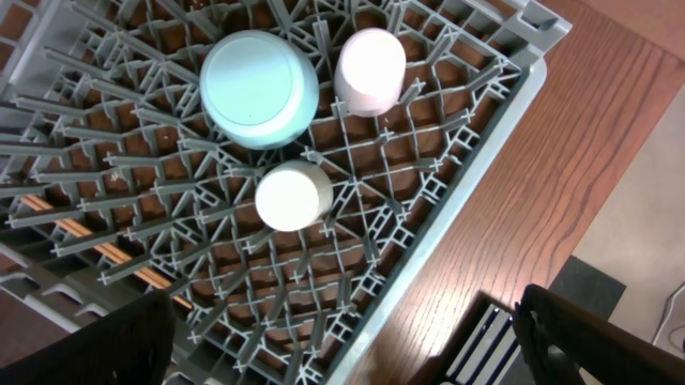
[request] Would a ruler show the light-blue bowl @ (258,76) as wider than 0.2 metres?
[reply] No
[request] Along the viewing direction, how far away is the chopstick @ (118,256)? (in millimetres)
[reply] Roughly 414 millimetres
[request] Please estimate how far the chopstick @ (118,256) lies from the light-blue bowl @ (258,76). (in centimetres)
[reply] Roughly 28.2 centimetres
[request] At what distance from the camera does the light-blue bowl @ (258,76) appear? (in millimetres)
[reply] Roughly 318 millimetres
